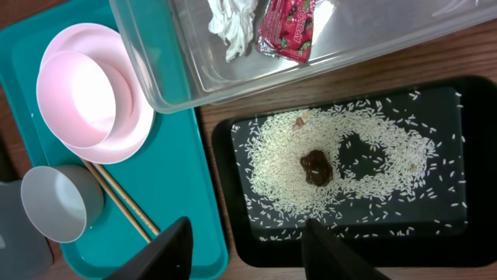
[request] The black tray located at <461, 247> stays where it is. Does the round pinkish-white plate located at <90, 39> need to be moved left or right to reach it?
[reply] right
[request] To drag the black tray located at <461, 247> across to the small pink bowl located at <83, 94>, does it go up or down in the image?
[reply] up
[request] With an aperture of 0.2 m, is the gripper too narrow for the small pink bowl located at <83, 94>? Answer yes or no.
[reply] no
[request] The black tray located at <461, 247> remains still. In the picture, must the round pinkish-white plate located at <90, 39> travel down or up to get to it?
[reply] down
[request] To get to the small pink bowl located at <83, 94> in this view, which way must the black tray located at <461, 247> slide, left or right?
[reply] left
